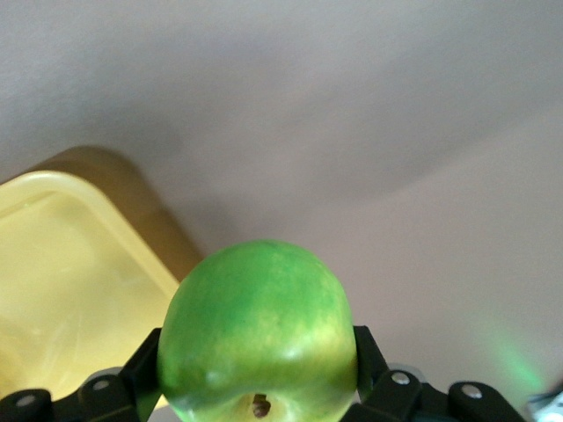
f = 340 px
1. How far does the apple @ (256,332) lie from the point of view of this shot?
11.4 centimetres.
2. How far does point (428,407) lie from the point of view of this shot?
10.0 centimetres.
3. How far does point (259,219) lie from the point of view of this shot?
29.0 centimetres.
